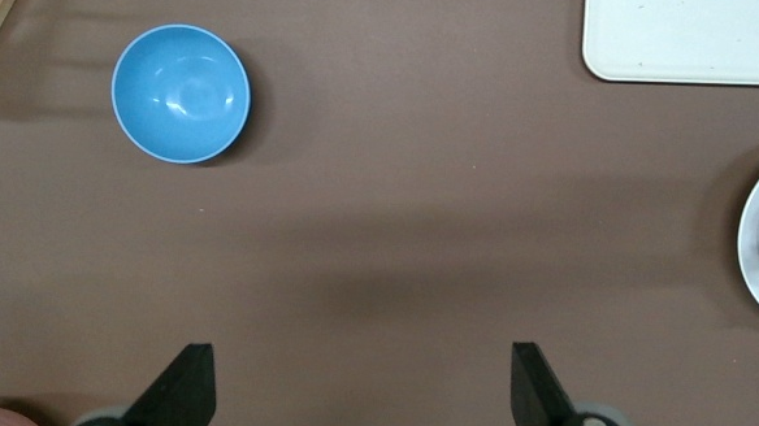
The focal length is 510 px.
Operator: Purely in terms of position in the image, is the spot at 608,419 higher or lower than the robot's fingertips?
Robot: lower
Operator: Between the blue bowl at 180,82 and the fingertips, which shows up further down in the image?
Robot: the fingertips
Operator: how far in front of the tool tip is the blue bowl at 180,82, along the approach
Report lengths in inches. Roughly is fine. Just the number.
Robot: 15
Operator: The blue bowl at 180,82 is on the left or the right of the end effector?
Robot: left
